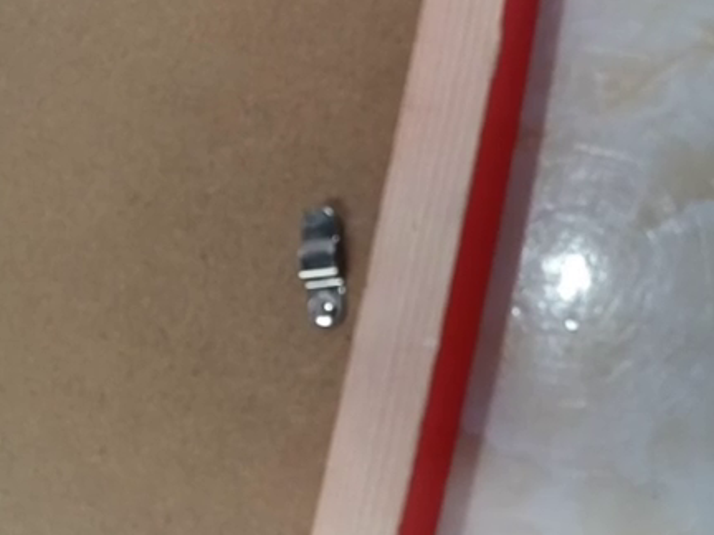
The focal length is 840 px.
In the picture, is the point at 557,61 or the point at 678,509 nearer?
the point at 678,509

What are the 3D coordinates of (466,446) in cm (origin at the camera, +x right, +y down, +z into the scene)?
(2.1, 3.3, 15.6)

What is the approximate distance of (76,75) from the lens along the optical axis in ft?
0.67

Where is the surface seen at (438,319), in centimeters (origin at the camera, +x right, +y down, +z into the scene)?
(1.4, 0.9, 14.5)

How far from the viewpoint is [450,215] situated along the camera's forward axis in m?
0.15

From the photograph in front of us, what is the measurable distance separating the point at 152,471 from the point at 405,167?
0.08 metres

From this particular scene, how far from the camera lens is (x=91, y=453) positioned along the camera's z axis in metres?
0.18

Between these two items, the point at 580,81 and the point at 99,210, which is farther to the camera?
the point at 99,210

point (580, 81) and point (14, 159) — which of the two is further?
point (14, 159)

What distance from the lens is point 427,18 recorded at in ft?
0.51

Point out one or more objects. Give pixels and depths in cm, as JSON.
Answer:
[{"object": "metal clip", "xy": [321, 265], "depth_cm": 16.2}, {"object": "board", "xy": [66, 245], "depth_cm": 19.6}]

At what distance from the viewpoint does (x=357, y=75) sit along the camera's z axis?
0.555 ft

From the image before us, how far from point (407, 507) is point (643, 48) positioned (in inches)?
3.72

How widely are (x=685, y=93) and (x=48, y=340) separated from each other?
0.15m

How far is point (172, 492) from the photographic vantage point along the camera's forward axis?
173 mm

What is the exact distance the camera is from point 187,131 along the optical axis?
0.18 m

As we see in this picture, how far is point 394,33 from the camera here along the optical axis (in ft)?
0.55

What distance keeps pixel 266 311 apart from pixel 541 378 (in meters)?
0.06
